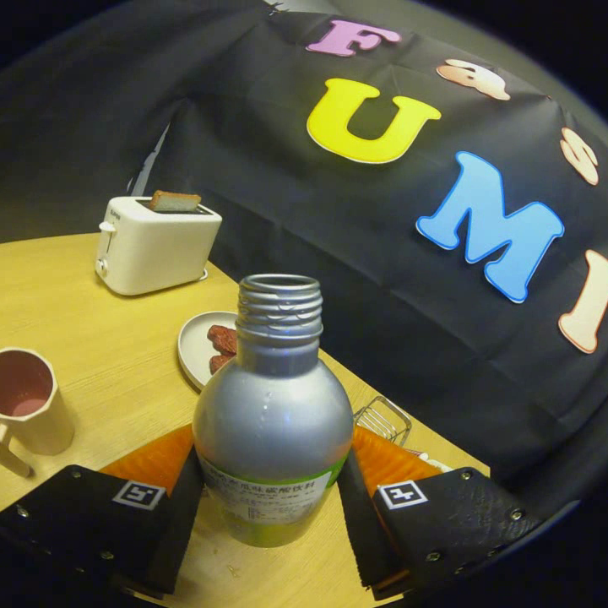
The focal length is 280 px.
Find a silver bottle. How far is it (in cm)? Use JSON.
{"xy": [274, 415], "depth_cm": 8.6}
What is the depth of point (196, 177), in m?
0.723
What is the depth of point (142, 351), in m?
0.375
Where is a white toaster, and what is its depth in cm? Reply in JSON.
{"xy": [154, 244], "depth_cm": 42.9}
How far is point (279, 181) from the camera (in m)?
0.625
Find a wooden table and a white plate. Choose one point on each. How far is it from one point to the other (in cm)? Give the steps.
Wooden table: at (66, 295), depth: about 40.0 cm
White plate: at (198, 343), depth: about 43.2 cm
Offset across the image: about 27.3 cm
Depth offset = 43.2 - 40.0 = 3.2 cm
Total distance = sqrt(offset across the image^2 + depth offset^2) = sqrt(27.3^2 + 3.2^2) = 27.5 cm
